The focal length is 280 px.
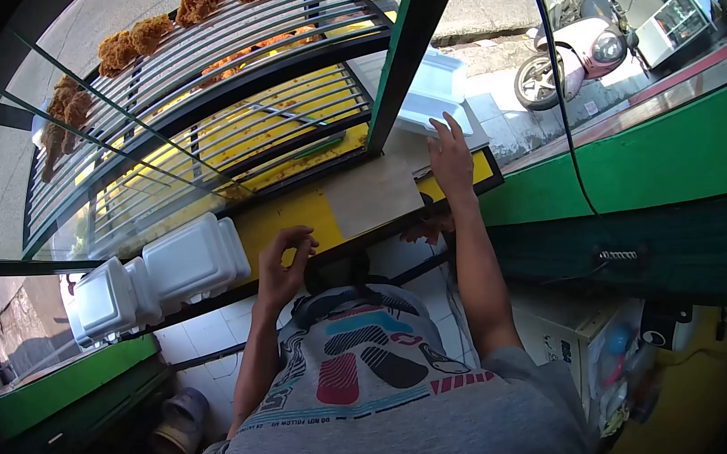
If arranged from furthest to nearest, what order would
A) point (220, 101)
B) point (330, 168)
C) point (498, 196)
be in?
point (498, 196) > point (330, 168) > point (220, 101)

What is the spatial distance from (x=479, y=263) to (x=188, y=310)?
1.852 feet

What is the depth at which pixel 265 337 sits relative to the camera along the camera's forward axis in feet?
1.209

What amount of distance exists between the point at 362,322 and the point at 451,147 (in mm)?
299

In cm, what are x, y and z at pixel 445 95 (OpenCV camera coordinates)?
(19.1, -29.9, 56.5)

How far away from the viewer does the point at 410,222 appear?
1.884ft

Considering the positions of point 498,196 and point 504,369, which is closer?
point 504,369

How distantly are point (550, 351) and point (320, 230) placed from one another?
831 millimetres

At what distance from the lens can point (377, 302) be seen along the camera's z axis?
1.527 feet

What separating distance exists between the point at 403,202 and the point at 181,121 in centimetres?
42.9

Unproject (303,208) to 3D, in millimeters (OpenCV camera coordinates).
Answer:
(-123, -36, 553)

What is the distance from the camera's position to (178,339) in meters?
1.194

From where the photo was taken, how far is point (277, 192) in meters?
0.539

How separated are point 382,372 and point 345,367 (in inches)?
1.69

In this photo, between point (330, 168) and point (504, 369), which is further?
point (330, 168)

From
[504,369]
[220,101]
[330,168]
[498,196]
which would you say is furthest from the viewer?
[498,196]

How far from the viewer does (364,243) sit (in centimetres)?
57.1

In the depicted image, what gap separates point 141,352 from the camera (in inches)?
38.19

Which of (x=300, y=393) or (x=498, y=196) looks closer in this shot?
(x=300, y=393)

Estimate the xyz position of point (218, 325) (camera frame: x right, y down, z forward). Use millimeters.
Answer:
(-749, 526, 1232)

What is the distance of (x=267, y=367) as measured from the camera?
0.357 m

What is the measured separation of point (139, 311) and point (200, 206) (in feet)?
0.828

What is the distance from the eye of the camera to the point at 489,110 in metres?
1.564
